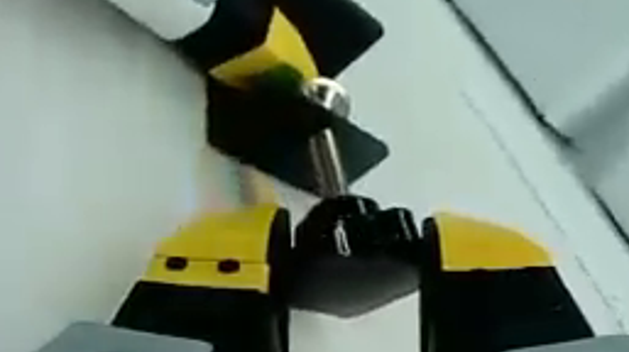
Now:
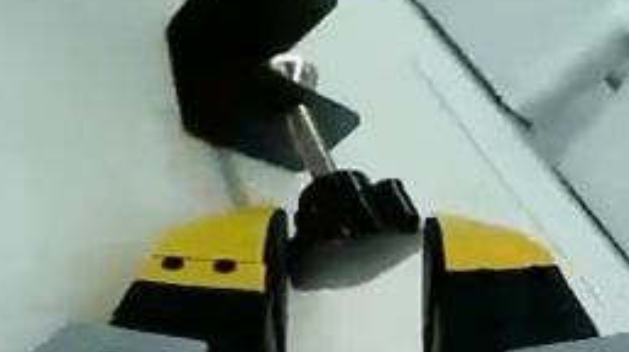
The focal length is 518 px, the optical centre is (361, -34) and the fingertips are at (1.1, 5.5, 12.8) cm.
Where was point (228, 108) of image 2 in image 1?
[256, 130]
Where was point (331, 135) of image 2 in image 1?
[355, 165]
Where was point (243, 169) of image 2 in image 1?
[258, 179]
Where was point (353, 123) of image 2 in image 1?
[381, 155]
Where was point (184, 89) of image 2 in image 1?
[214, 105]
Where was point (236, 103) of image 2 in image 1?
[261, 123]
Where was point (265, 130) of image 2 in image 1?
[287, 151]
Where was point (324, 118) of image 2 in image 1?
[349, 147]
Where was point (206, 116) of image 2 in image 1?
[232, 136]
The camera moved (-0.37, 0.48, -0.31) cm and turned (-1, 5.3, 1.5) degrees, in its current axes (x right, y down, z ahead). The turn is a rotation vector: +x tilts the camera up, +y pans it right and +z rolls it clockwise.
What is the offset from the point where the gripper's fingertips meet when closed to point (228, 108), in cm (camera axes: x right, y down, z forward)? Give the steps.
Match in image 1: (256, 130)
Lens distortion: too large to triangulate
Depth ≈ 14.3 cm
Right of the camera ≈ -3.9 cm
Down from the camera ≈ 4.1 cm
Offset = (right, down, depth) - fingertips = (-3.9, 4.1, 14.3) - (1.1, 5.5, 12.8) = (-5.0, -1.4, 1.5) cm
If I closed now, would that point be between the fingertips? no
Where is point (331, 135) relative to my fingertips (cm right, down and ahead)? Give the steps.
Match in image 1: (355, 165)
Lens distortion: too large to triangulate
Depth ≈ 16.0 cm
Right of the camera ≈ -1.0 cm
Down from the camera ≈ 5.4 cm
Offset = (right, down, depth) - fingertips = (-1.0, 5.4, 16.0) - (1.1, 5.5, 12.8) = (-2.1, -0.1, 3.2) cm
If I closed now, would that point be between the fingertips? no
